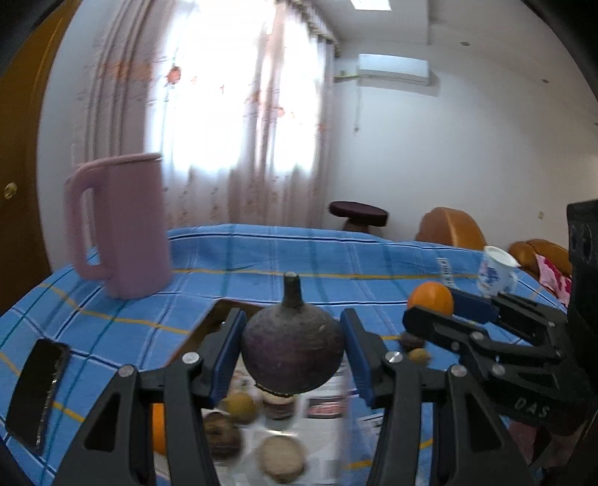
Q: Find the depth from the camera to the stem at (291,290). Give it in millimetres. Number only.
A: 100
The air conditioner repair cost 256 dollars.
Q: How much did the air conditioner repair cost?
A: The repair cost 256 dollars.
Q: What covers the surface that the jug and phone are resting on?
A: A blue checked cloth
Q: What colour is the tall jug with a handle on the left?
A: The jug is pink.
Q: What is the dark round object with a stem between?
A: It is between the two jaws of the gripper in the middle of the photo.
